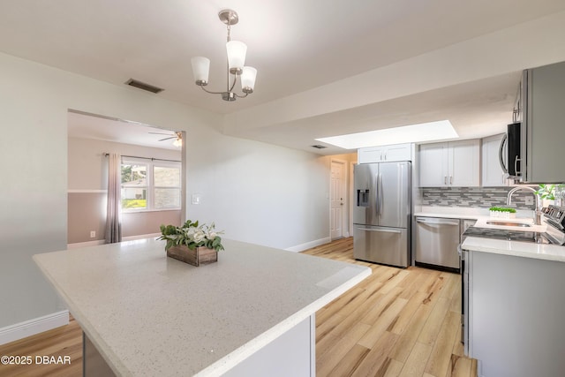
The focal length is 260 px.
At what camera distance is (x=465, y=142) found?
3.81m

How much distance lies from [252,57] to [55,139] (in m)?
1.88

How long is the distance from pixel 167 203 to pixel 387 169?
17.0 ft

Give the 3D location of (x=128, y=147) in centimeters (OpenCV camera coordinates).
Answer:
(-341, -92, 576)

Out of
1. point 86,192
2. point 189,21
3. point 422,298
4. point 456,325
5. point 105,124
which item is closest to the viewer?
point 189,21

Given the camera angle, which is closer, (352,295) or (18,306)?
(18,306)

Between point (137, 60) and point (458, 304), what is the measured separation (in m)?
3.84

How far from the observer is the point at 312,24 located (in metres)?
1.65

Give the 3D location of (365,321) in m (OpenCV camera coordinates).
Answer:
(0.77, 1.22, 2.38)

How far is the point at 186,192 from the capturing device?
317 cm

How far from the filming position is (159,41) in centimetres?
184

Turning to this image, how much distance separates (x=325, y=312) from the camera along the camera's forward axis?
101 inches

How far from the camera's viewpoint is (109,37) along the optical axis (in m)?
1.81

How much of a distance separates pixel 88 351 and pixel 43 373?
3.07 ft

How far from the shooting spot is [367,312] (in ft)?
8.43

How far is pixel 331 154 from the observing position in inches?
223

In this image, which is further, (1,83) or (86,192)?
(86,192)

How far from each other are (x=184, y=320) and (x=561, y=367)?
2144mm

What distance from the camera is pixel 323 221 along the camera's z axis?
18.5 feet

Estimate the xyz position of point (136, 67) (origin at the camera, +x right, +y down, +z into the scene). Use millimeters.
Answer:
(-1258, -1041, 2236)

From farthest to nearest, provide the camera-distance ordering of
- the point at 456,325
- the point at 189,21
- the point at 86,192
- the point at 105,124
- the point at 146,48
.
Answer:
the point at 86,192 > the point at 105,124 > the point at 456,325 > the point at 146,48 > the point at 189,21

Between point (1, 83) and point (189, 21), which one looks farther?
point (1, 83)

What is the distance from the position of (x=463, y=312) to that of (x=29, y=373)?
128 inches
